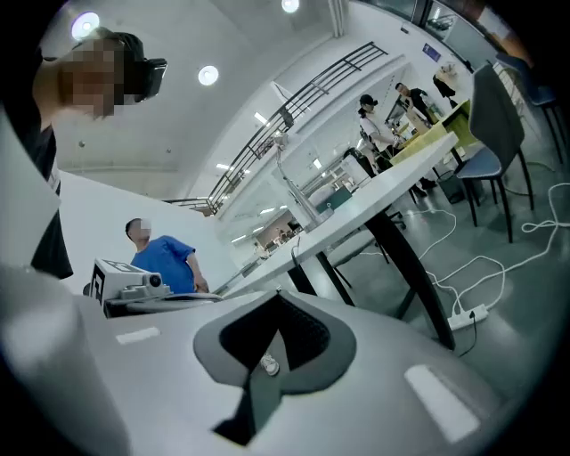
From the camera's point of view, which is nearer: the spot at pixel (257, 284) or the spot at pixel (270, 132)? spot at pixel (257, 284)
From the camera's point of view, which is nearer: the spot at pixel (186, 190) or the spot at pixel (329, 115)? spot at pixel (329, 115)
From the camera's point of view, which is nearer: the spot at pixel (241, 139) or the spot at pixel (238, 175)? spot at pixel (238, 175)
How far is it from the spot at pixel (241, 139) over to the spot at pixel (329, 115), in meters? 4.26
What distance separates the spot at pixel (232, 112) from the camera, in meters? 3.52
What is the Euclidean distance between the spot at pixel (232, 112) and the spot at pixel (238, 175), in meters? 2.16
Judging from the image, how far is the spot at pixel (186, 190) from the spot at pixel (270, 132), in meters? 4.47
